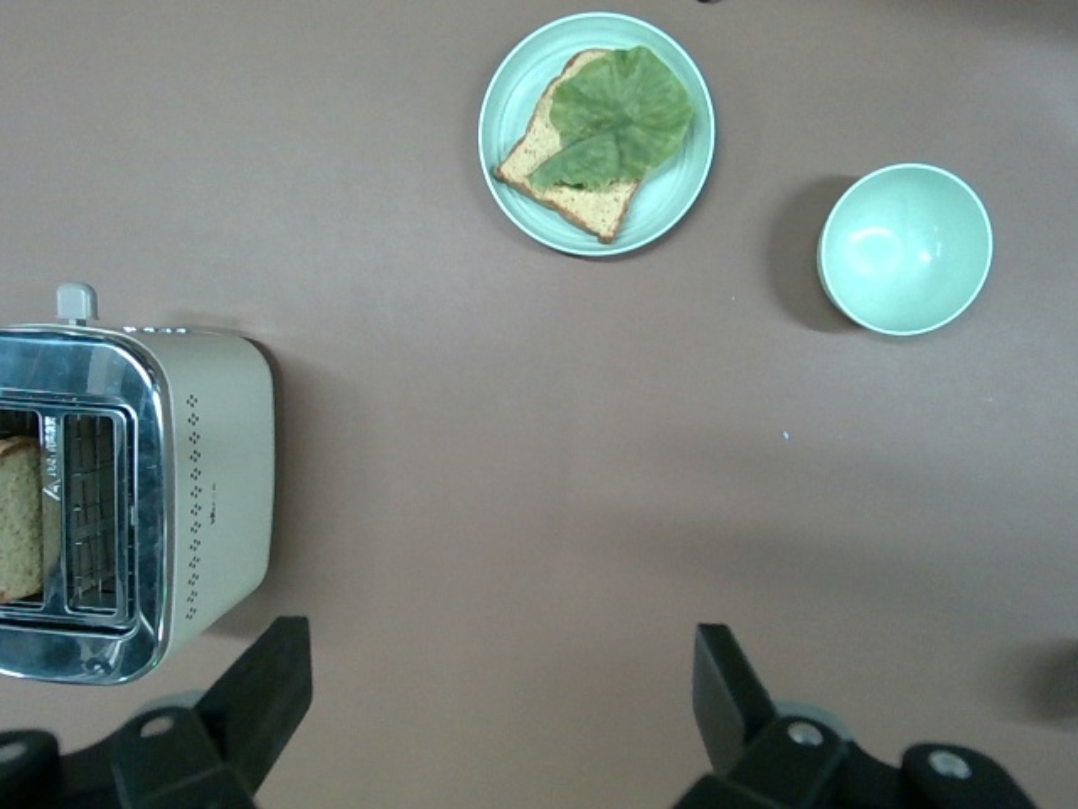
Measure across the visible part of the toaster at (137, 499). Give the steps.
True size ≈ 24.6 cm
Edges: (137, 327), (137, 676)
Apparent size = 676 − 327 = 349 px
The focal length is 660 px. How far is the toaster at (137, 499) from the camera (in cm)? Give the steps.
Depth = focal length × true size / apparent size = 660 × 24.6 / 349 = 46.5 cm
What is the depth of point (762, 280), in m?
0.580
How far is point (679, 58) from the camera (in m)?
0.546
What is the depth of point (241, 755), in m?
0.118
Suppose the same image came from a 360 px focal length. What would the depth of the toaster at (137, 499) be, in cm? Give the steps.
Depth = focal length × true size / apparent size = 360 × 24.6 / 349 = 25.4 cm
